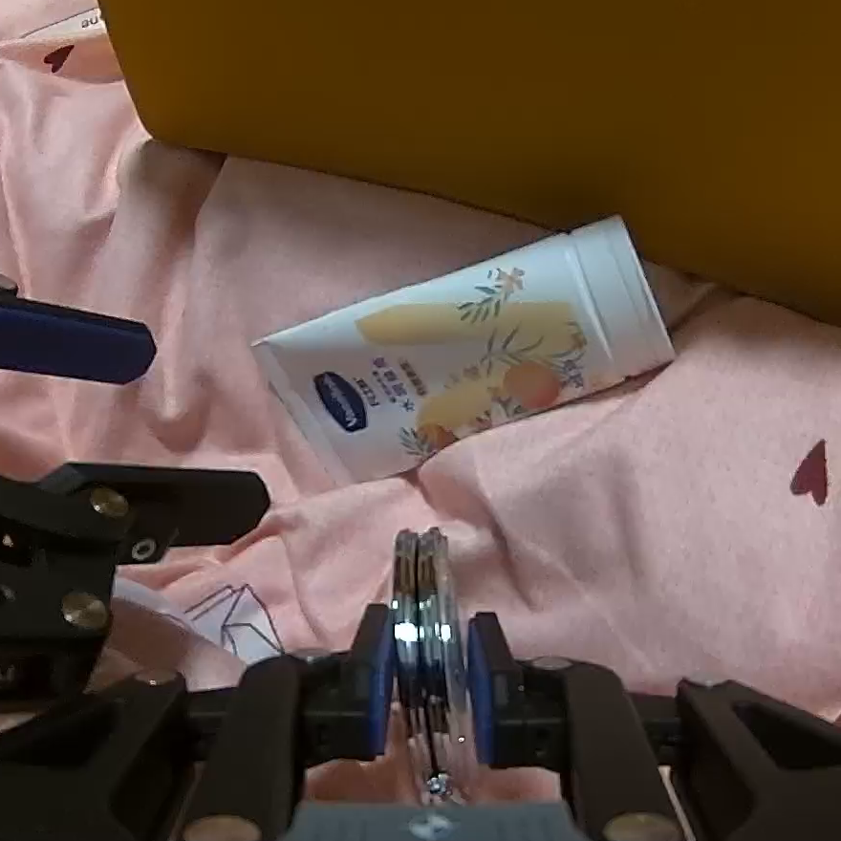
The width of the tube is 4.4 cm.
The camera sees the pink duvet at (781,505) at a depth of 15.0 cm.
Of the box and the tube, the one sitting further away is the tube.
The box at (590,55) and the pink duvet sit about 11.1 cm from each other.
